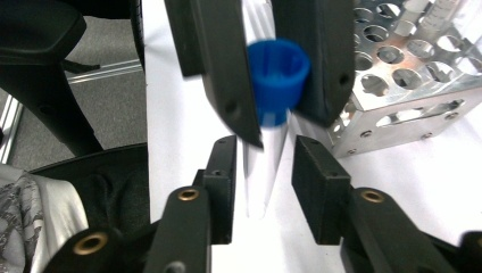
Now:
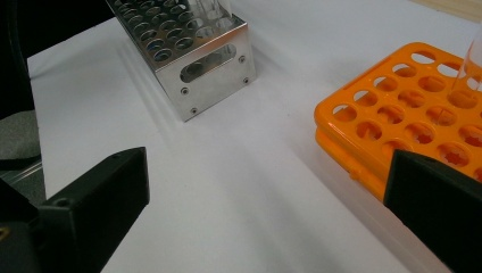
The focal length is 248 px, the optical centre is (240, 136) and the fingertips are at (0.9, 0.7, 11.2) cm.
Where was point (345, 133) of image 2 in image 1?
out of view
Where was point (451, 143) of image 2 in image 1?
out of view
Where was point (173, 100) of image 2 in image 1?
[346, 139]
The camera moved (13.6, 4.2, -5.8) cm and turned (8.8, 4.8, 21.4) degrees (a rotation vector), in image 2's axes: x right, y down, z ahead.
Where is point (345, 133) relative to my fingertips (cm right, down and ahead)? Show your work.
Match in image 1: out of view, so can't triangulate
Depth ≈ 17.9 cm
Right of the camera = (x − centre x) × depth / focal length = (345 − 240) × 17.9 / 248 = 7.6 cm
Down from the camera = (y − centre y) × depth / focal length = (133 − 136) × 17.9 / 248 = -0.2 cm
Offset = (right, down, depth) − fingertips = (7.6, -0.2, 17.9) − (0.9, 0.7, 11.2) = (6.7, -0.9, 6.7) cm
Between the fingers? no
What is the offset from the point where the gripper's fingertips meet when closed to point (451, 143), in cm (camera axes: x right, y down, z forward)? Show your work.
Match in image 1: out of view, so can't triangulate
Depth ≈ 16.0 cm
Right of the camera ≈ 13.8 cm
Down from the camera ≈ 0.5 cm
Offset = (right, down, depth) − fingertips = (13.8, 0.5, 16.0) − (0.9, 0.7, 11.2) = (12.9, -0.2, 4.8) cm
Between the fingers? no
